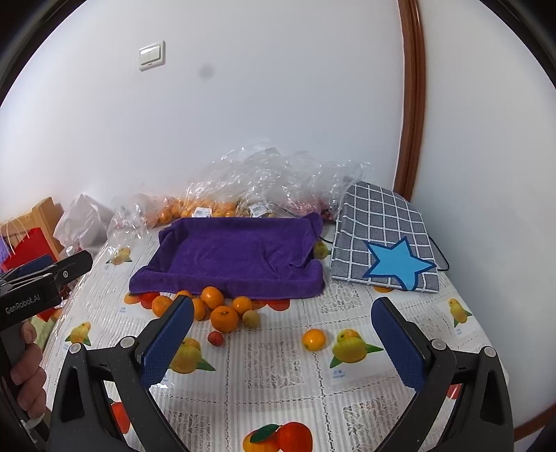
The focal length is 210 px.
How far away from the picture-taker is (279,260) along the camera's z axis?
0.438 metres

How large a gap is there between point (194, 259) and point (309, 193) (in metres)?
0.317

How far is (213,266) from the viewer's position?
42.1cm

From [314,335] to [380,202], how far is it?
40.0 cm

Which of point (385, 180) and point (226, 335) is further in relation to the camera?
point (385, 180)

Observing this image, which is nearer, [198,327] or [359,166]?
[198,327]

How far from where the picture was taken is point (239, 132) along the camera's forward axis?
1.850 ft

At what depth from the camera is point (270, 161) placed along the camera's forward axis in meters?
0.583

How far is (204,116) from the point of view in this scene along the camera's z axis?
1.721 feet

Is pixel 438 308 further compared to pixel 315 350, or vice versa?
pixel 438 308

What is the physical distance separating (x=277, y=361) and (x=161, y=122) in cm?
68.2

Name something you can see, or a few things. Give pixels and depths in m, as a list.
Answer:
- tray [236,254]: 0.455 m
- blue star [398,264]: 0.391 m

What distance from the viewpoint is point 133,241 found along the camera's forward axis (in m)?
0.489

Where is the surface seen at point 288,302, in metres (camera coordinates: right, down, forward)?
(0.011, 0.113, 0.355)

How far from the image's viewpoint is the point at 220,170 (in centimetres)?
57.9

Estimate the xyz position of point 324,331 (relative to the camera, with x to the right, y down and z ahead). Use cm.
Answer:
(6.6, 14.8, 30.6)

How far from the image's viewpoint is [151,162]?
0.575 m

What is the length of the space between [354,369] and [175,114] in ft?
2.426
